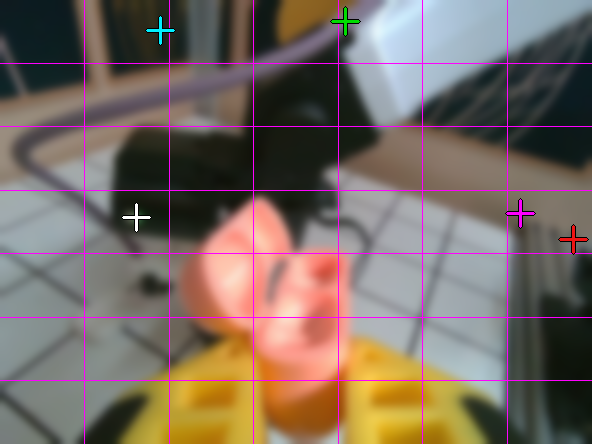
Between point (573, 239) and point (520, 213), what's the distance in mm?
94
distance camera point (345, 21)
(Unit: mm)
166
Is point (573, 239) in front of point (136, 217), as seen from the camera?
Nope.
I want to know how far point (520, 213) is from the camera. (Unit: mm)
667
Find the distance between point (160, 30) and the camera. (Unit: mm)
697
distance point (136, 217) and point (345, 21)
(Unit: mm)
158
